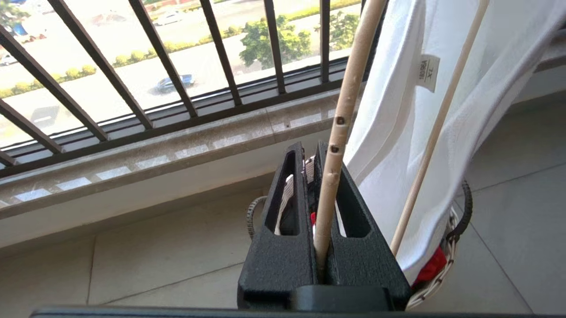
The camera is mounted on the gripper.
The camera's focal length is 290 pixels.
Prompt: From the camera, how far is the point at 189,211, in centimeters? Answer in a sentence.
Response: It's roughly 100.5 cm from the lens.

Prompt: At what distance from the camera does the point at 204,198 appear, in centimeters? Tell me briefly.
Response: 97.4 cm, roughly.

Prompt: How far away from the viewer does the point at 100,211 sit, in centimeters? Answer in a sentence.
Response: That's 89.2 cm.

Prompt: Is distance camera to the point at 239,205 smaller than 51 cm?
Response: no

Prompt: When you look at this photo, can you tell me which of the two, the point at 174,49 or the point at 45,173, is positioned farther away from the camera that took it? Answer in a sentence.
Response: The point at 45,173 lies farther out.

